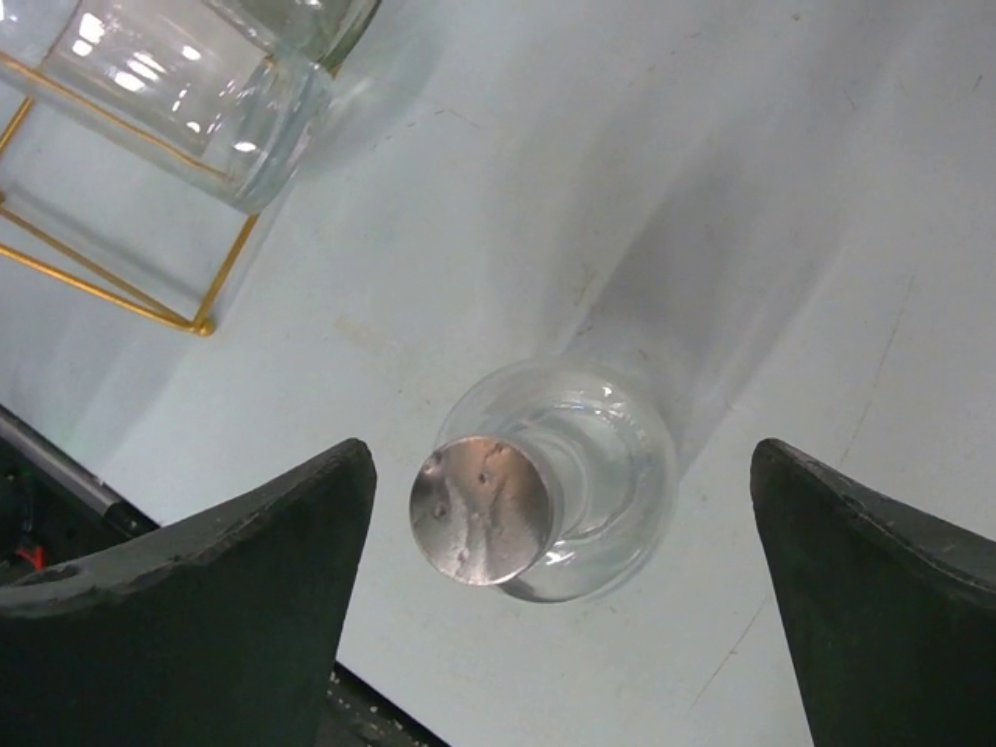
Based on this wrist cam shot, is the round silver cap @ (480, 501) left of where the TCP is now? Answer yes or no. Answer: yes
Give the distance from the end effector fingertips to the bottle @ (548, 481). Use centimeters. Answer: roughly 0.6 cm
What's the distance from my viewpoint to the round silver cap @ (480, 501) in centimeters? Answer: roughly 14.7 cm
